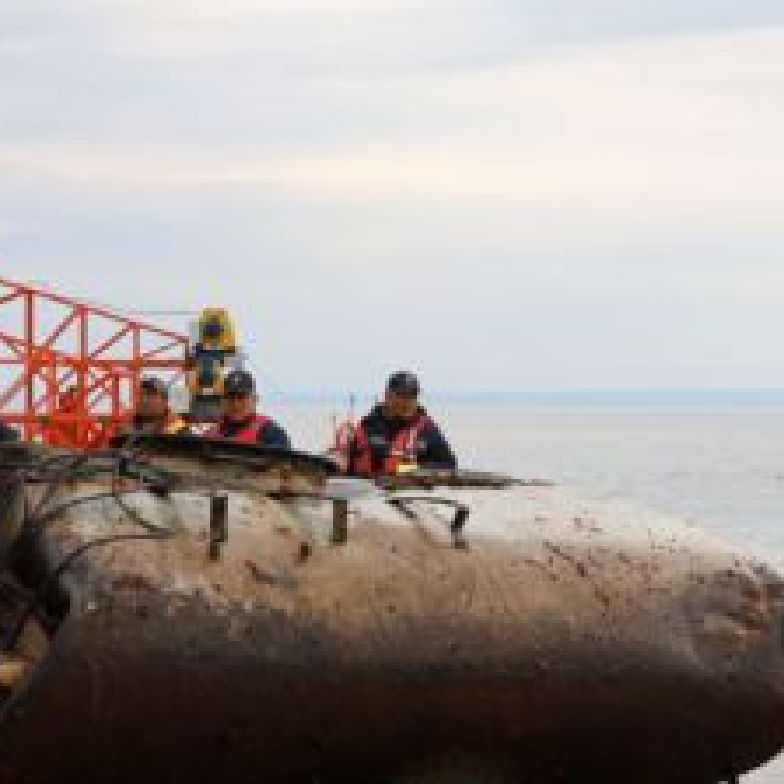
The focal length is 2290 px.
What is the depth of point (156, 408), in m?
11.383
